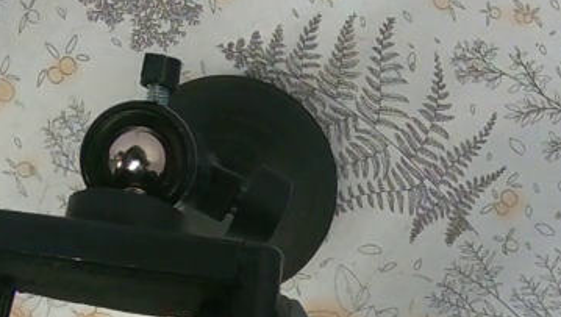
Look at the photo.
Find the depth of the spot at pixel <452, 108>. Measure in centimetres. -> It's about 35.5 centimetres away.
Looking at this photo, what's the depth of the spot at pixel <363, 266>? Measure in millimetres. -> 350 millimetres.
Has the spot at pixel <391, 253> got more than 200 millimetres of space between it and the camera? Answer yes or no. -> yes
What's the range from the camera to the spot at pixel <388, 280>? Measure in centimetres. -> About 34.9 centimetres.
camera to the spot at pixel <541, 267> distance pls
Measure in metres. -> It's 0.350 metres away.
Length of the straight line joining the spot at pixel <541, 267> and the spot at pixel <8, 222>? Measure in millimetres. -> 294 millimetres
